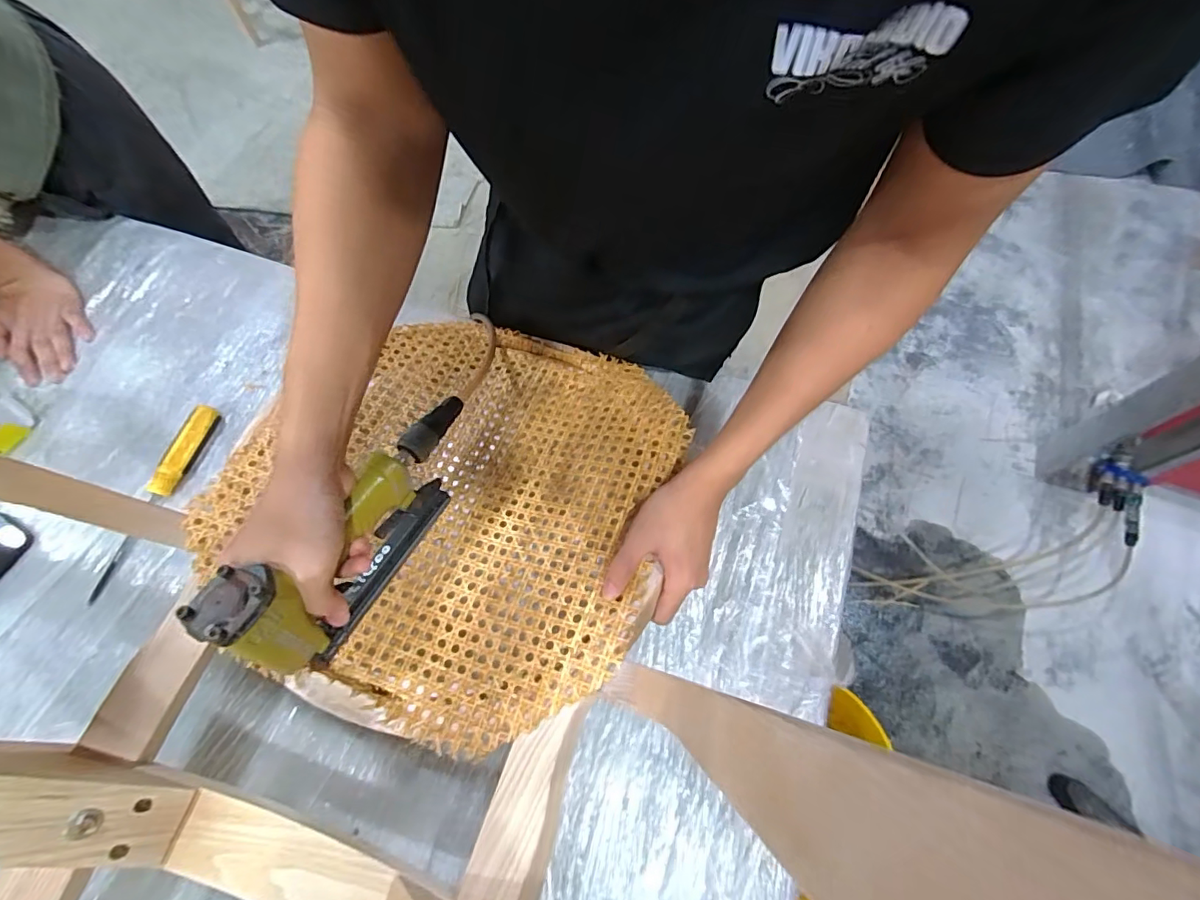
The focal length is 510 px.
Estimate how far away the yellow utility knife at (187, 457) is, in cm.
61.2
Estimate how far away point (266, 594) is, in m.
0.39
